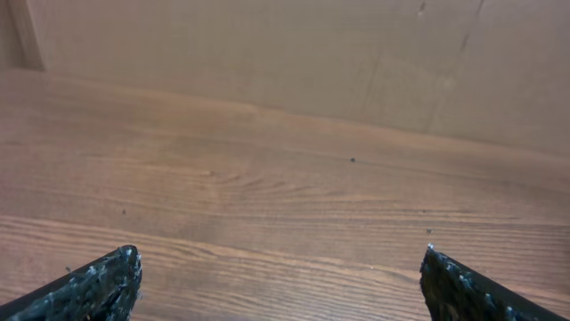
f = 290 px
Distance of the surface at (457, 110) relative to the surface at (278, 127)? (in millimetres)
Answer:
~379 millimetres.
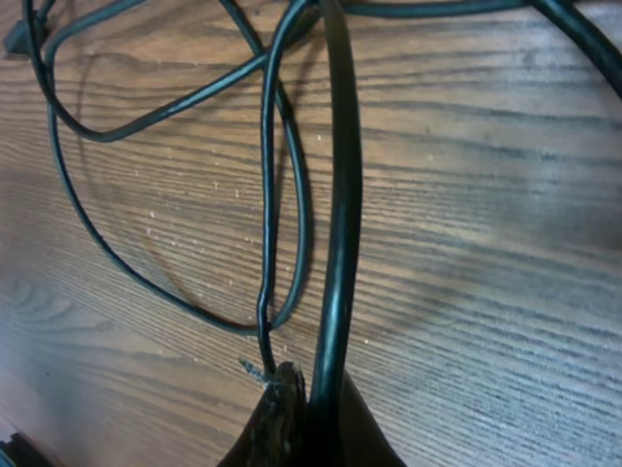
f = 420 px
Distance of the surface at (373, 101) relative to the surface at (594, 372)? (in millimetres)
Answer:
~102 millimetres.
